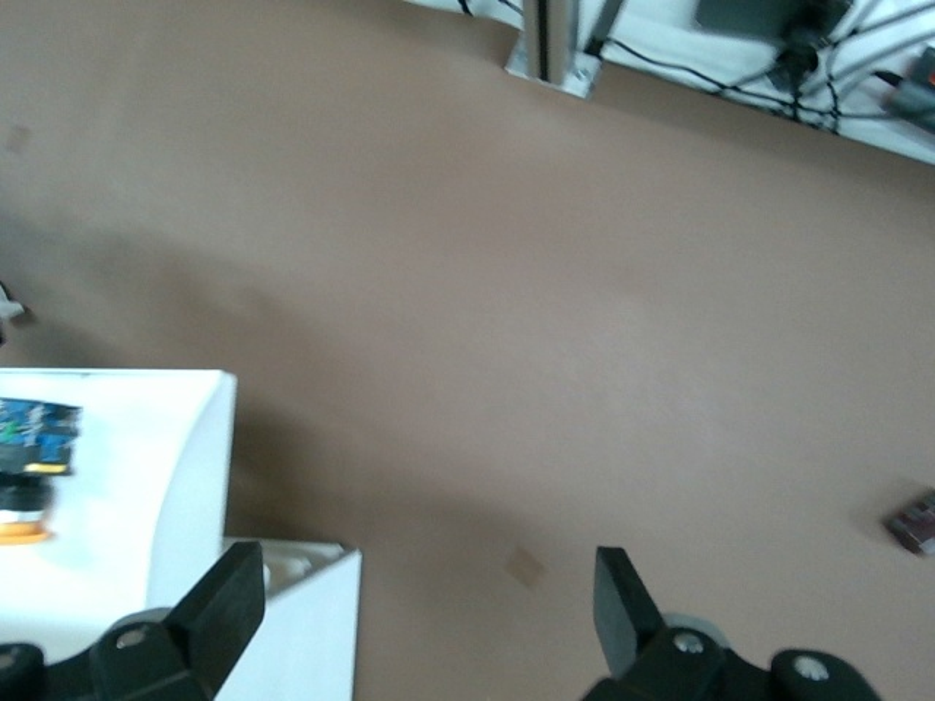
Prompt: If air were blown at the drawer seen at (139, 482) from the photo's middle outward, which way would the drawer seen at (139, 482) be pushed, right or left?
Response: left

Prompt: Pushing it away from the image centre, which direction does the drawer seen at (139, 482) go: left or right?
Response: left

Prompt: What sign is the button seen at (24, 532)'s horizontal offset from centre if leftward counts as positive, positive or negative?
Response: positive

